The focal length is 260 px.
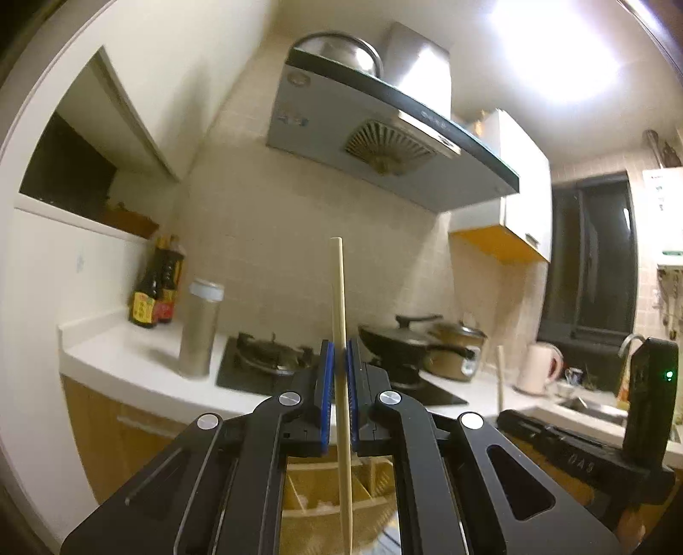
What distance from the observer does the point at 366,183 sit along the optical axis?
110.7 centimetres

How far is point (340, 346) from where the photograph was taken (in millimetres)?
123

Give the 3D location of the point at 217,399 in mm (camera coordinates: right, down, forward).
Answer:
(-228, 213, 407)

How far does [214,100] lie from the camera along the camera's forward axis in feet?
2.464

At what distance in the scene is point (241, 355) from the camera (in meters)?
0.665

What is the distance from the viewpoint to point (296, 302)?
1.022 metres

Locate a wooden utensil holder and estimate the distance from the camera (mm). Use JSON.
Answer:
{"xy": [325, 491], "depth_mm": 257}

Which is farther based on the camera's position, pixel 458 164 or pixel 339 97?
pixel 458 164

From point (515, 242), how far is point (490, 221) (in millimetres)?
201

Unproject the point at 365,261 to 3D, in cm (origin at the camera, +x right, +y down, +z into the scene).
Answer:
(10.1, -9.4, 111.6)

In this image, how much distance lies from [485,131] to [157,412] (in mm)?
1646

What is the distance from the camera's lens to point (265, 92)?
0.934 metres

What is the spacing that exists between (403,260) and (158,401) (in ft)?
3.544

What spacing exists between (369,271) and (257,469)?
1.085 m

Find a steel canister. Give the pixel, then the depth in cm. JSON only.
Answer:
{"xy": [201, 329], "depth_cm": 45.2}

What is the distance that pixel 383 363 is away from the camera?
0.865m

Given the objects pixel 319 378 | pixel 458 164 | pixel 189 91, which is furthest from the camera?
pixel 458 164

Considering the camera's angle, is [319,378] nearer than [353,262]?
Yes

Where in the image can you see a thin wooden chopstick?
(340, 299)

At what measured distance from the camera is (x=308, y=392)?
8.8 cm
